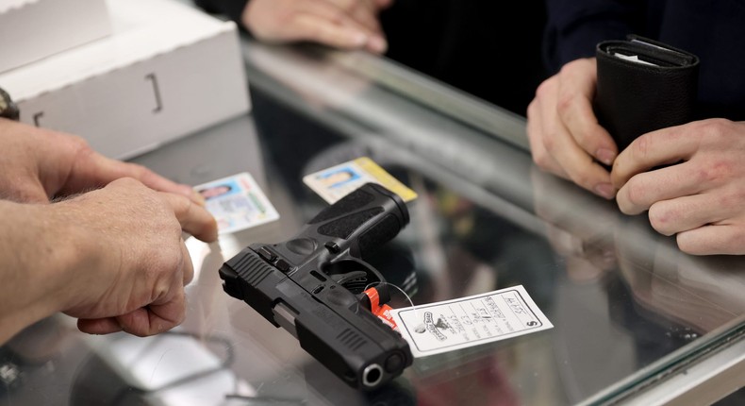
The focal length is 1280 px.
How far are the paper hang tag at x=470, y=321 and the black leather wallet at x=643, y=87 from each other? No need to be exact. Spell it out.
Two hundred thirty-five millimetres

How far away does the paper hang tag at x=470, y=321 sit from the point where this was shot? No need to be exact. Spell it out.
Nine hundred sixty-one millimetres

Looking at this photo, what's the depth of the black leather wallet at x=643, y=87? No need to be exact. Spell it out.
One thousand fourteen millimetres

